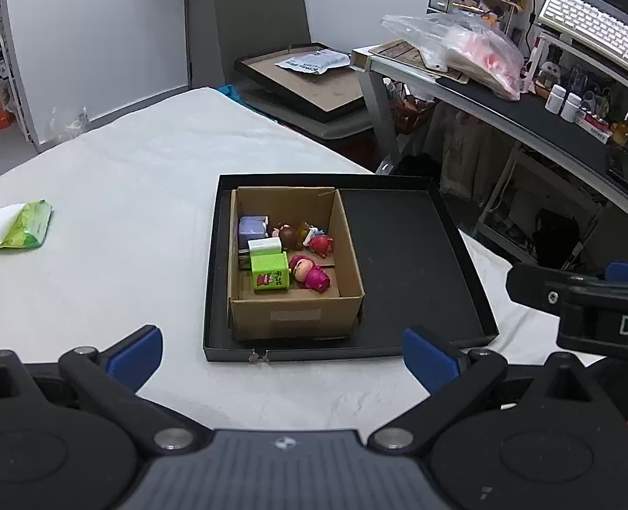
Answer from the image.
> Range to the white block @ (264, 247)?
approximately 19.7 inches
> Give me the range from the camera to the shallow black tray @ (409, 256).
approximately 22.8 inches
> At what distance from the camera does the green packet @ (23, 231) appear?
approximately 18.8 inches
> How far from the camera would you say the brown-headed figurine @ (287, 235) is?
approximately 20.9 inches
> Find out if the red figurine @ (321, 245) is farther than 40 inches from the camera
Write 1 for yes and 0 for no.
0
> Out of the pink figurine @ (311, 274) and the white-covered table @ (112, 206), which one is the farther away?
the white-covered table
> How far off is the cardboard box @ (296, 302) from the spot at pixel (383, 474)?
approximately 13.3 inches
